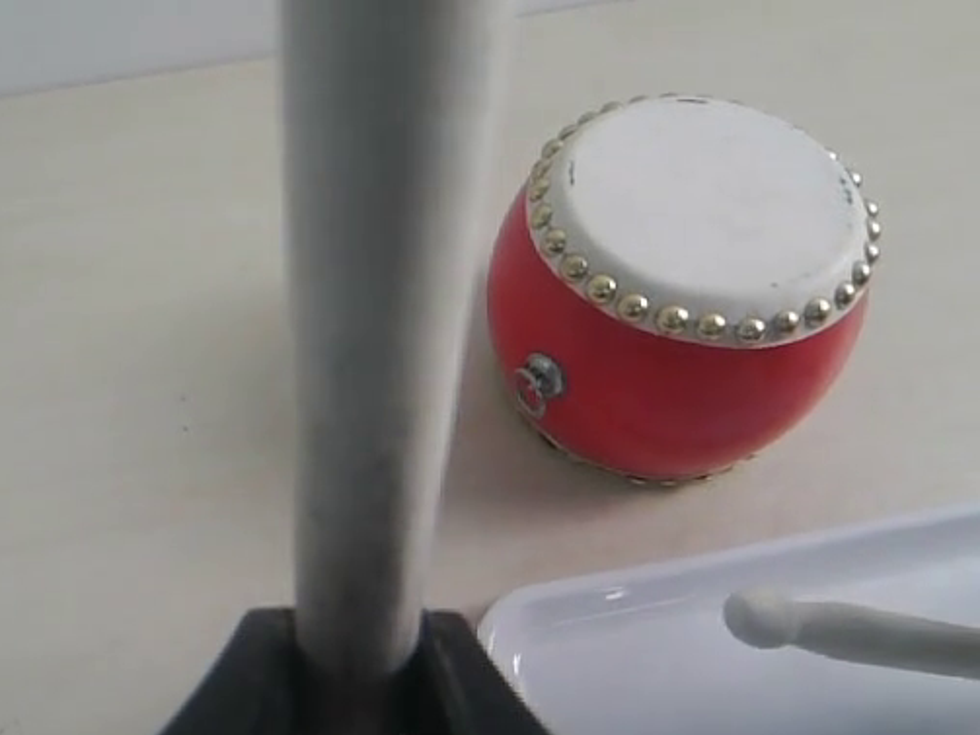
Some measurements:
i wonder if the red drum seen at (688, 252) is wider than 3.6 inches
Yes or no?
yes
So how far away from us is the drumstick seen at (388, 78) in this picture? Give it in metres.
roughly 0.058 metres
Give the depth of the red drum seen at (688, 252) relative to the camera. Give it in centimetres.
roughly 33.5 centimetres
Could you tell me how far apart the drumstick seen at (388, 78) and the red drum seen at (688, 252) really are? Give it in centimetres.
roughly 30.2 centimetres
